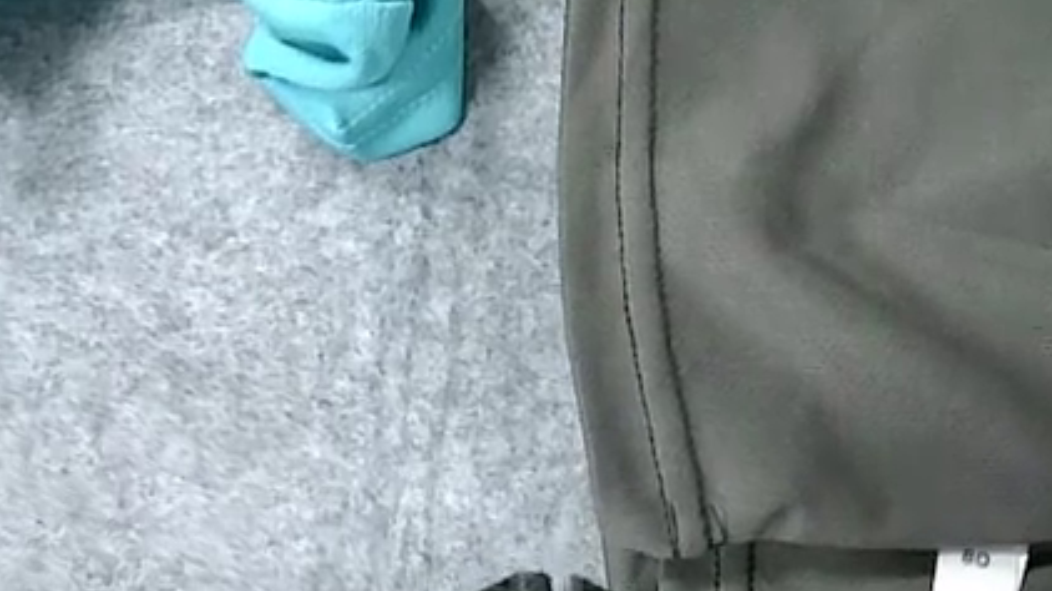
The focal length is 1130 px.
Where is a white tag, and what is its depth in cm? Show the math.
Position in the image: (975, 577)
Edge pixels: (936, 564), (1020, 585)
Size in the image = √((1020 - 936)² + (585 - 564)²) = 87 px
True size ≈ 1.5 cm
Distance from the camera = focal length × true size / size in the image = 1130 × 1.5 / 87 = 19.5 cm
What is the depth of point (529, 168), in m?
0.231
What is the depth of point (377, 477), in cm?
23.1
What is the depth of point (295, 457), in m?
0.234
